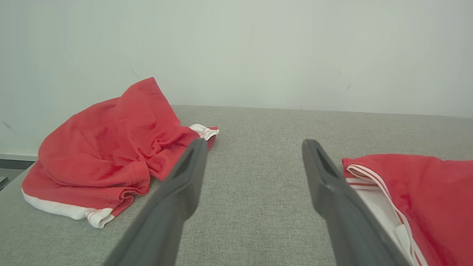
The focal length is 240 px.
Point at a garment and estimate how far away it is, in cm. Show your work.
Pixel: (120, 143)
Opposite edges: (37, 208), (172, 109)
Apparent span = √((172 - 37)² + (208 - 109)²) = 167 px
Actual span ≈ 20.8 cm
Depth = focal length × actual span / apparent span = 240 × 20.8 / 167 = 29.9 cm
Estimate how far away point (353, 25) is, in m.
0.563
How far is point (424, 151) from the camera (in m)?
0.331
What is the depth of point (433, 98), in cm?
63.9
